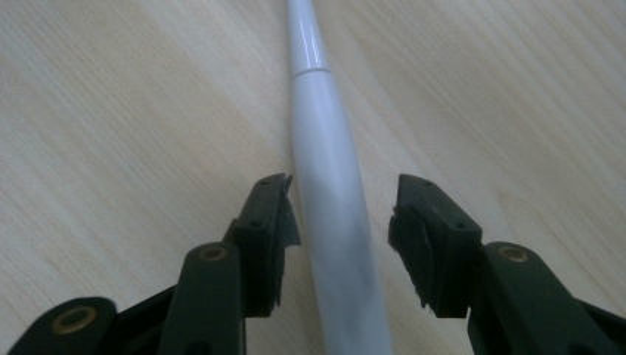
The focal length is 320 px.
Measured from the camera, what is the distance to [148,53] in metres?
0.139

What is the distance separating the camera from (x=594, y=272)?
0.503 feet

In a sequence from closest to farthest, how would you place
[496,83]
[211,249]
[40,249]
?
[211,249] → [40,249] → [496,83]

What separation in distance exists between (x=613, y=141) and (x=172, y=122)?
21.2 cm

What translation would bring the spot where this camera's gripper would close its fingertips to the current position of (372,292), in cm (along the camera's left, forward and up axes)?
(-1.0, -1.1, -3.0)

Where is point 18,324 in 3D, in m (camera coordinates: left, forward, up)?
(0.117, 0.127, -0.058)

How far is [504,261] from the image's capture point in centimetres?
6.4

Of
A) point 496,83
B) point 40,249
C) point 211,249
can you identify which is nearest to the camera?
point 211,249

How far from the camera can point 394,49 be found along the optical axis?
151 millimetres

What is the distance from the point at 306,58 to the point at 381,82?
3.8 cm

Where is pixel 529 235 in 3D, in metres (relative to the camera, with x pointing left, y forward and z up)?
(-0.103, 0.151, -0.028)

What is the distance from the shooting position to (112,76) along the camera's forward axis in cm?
13.7

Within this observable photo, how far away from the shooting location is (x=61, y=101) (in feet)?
0.440

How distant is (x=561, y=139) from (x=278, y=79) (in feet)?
0.461

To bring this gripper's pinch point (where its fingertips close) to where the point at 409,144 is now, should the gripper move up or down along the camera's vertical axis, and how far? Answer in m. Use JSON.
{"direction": "up", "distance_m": 0.022}

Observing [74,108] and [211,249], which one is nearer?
[211,249]

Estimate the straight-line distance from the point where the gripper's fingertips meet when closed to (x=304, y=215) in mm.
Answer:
13

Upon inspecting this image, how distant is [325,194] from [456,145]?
82 millimetres

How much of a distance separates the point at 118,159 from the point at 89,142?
0.046 feet

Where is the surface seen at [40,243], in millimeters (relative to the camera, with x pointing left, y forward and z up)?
(111, 130, -27)

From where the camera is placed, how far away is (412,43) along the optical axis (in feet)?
0.497

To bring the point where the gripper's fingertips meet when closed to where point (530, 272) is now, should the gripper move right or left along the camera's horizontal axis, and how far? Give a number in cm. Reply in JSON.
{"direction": "right", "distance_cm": 3.3}

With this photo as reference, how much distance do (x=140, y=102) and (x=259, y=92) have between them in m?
0.051

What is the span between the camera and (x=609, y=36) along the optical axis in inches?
6.39

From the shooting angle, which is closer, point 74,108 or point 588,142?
point 74,108

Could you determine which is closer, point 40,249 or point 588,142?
point 40,249

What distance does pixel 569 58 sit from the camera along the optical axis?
6.27 inches
